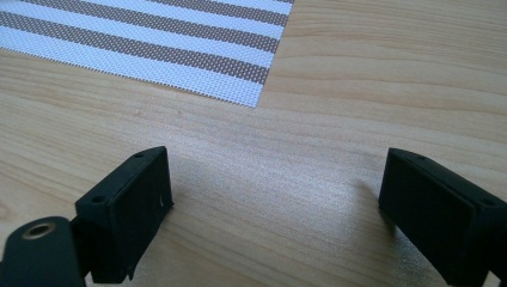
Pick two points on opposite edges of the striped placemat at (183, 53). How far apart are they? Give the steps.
True size ≈ 13.5 cm
Edge pixels: (25, 53), (274, 53)
Apparent size = 274 - 25 = 249 px
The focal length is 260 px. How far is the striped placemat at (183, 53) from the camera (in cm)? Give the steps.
Depth = focal length × true size / apparent size = 260 × 13.5 / 249 = 14.1 cm
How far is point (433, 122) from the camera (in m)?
0.12
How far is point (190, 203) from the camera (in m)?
0.10
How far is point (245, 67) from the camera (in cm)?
13.5
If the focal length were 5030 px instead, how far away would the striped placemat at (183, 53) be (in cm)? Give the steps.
Depth = focal length × true size / apparent size = 5030 × 13.5 / 249 = 272.7 cm
